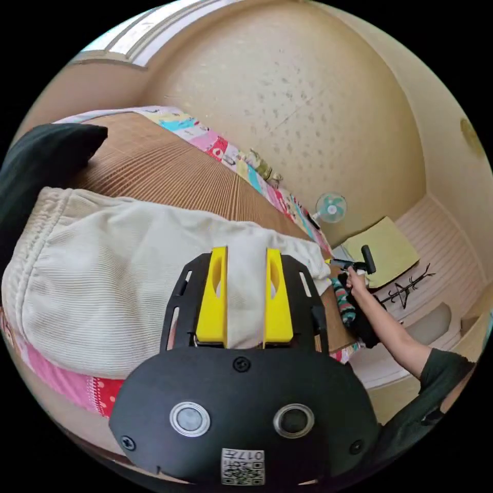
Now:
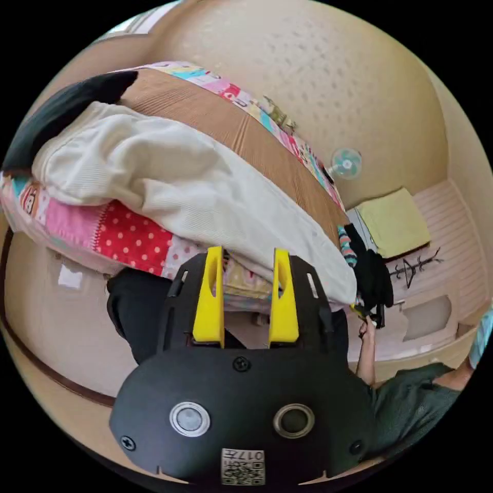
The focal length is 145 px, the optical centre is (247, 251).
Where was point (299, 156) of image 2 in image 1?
[287, 212]
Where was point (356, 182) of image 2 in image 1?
[341, 222]
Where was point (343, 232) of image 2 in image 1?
[339, 285]
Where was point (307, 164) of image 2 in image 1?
[295, 218]
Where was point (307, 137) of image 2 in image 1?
[292, 188]
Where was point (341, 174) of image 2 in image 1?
[326, 220]
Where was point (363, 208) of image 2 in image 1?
[349, 244]
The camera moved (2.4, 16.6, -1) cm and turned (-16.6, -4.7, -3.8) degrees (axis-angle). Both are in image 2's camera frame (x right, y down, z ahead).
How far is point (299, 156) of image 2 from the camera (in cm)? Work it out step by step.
Same point in image 1: (287, 212)
Lens distortion: too large to triangulate
Estimated depth ~ 101.0 cm
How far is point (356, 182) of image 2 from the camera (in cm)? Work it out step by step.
Same point in image 1: (341, 222)
Lens distortion: too large to triangulate
Estimated depth ~ 173.4 cm
